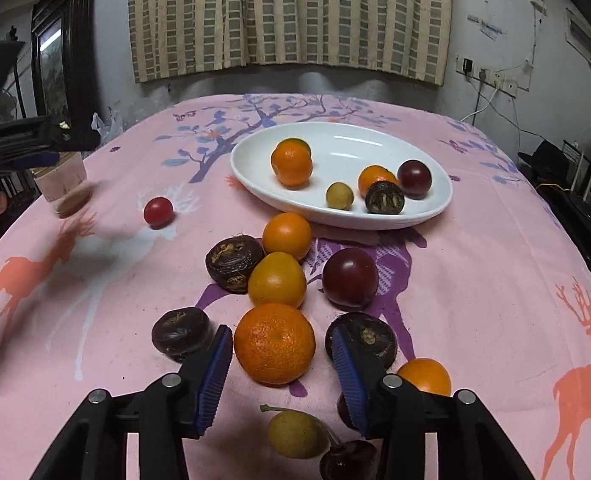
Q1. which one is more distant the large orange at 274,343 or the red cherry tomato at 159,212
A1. the red cherry tomato

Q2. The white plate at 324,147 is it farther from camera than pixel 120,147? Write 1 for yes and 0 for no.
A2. 0

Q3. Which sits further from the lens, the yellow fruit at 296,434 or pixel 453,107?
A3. pixel 453,107

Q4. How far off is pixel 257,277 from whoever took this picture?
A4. 15.7cm

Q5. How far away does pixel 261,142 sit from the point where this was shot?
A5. 33.3cm

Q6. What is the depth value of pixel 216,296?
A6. 17.8cm

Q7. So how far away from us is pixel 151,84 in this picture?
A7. 106.0cm

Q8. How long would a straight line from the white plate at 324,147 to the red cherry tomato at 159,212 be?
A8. 24.1cm

